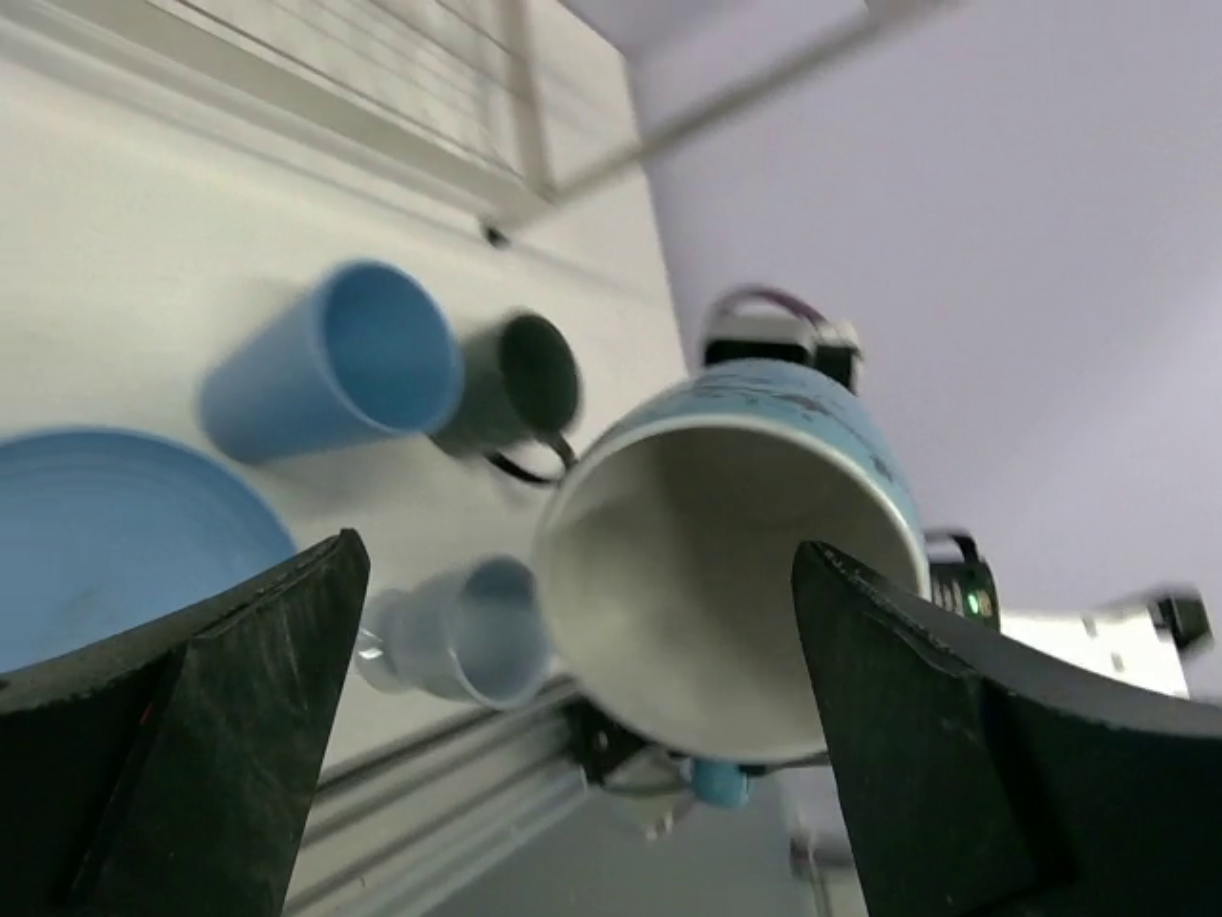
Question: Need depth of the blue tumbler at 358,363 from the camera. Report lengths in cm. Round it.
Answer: 42cm.

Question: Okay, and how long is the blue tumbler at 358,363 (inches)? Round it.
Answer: 5in.

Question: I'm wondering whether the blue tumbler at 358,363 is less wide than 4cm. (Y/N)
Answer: N.

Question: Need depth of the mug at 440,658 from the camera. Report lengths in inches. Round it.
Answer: 16in.

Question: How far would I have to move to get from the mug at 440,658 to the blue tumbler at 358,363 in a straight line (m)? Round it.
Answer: 0.17m.

